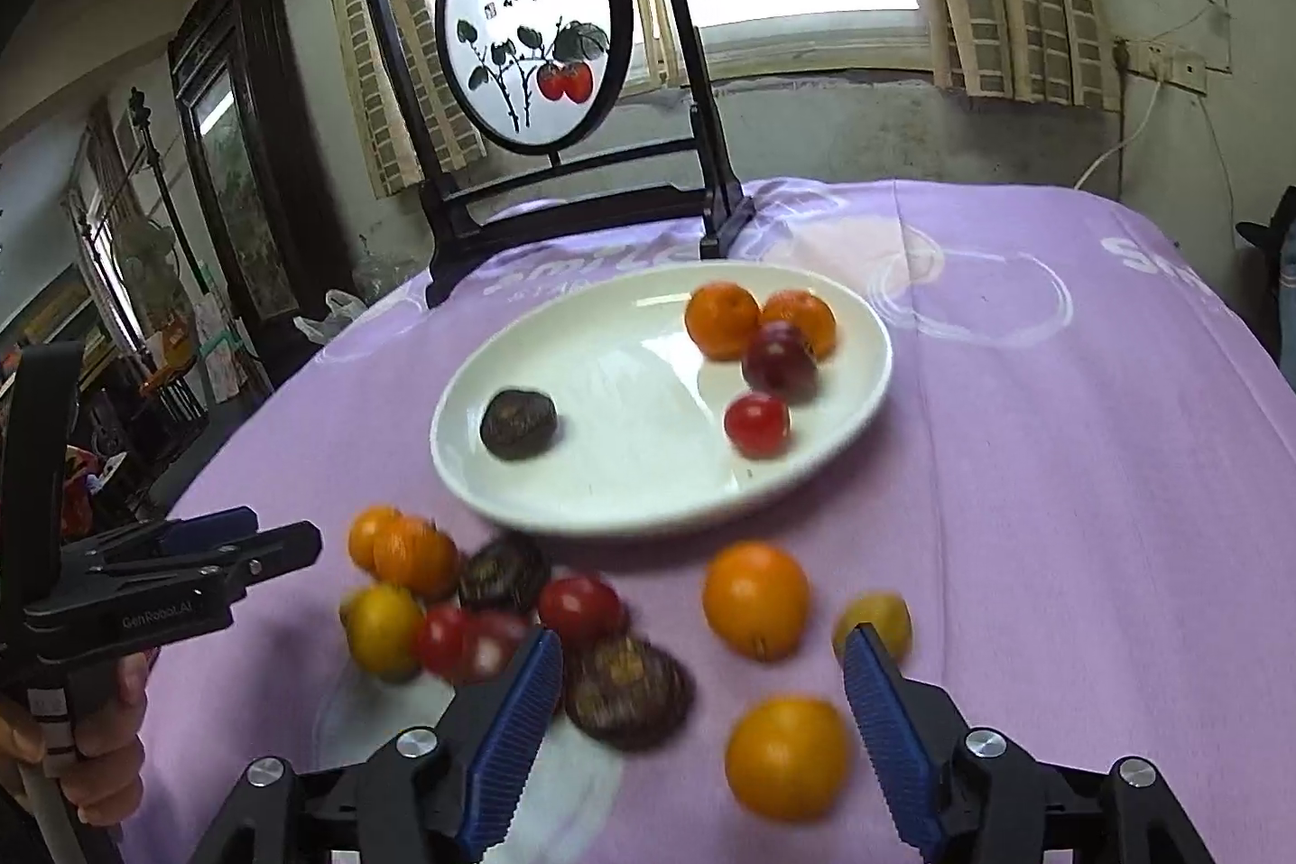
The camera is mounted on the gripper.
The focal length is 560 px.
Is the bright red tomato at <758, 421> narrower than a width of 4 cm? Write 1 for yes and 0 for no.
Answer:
1
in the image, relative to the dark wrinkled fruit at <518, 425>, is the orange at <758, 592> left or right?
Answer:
Right.
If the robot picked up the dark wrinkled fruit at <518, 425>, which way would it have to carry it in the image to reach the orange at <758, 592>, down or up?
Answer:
Down.
